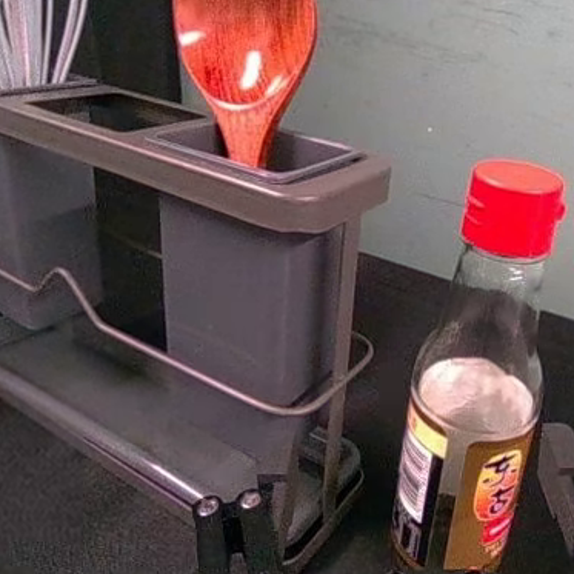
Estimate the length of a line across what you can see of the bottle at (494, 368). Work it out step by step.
Real size: about 4.3 cm
Edge pixels: (418, 357), (541, 375)
Size in the image = sqrt((541 - 418)^2 + (375 - 357)^2) = 124 px
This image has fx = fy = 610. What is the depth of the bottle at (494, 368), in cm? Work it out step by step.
Depth = focal length * real size / size in the image = 610 * 4.3 / 124 = 21.2 cm
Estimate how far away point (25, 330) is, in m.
0.35
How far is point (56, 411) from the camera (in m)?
0.29
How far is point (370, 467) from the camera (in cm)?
30.7
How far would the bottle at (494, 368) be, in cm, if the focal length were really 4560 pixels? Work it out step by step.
Depth = focal length * real size / size in the image = 4560 * 4.3 / 124 = 158.1 cm
